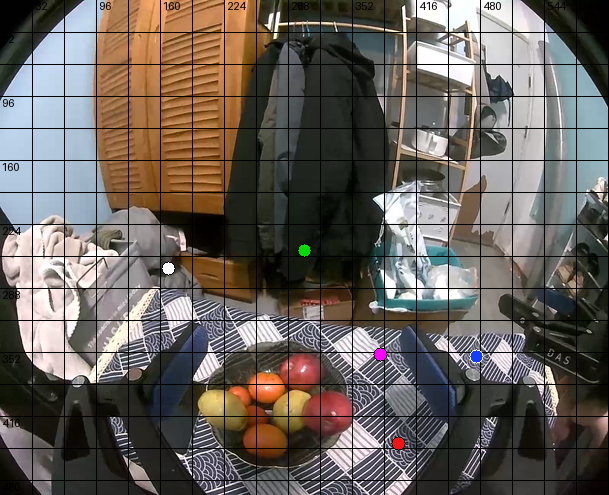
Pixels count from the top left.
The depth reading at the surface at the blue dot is 403 millimetres.
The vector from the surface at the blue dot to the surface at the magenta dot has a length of 262 millimetres.
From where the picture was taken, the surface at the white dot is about 830 millimetres away.
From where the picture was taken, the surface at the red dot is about 276 millimetres away.
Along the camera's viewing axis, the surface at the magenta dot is 421 millimetres out.
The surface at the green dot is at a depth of 650 millimetres.
